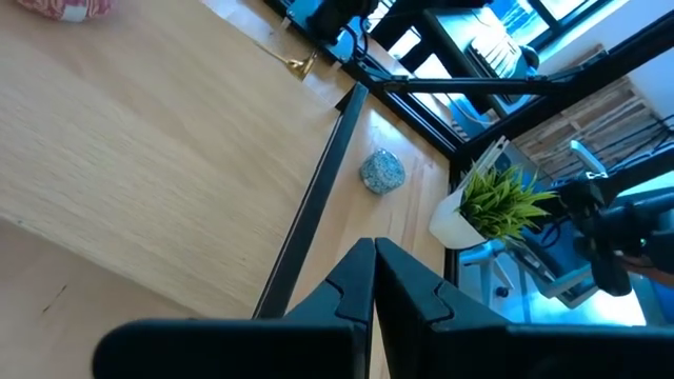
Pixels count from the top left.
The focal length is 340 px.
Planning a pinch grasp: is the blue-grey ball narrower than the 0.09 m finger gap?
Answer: Yes.
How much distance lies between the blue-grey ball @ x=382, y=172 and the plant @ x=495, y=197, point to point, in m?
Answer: 0.157 m.
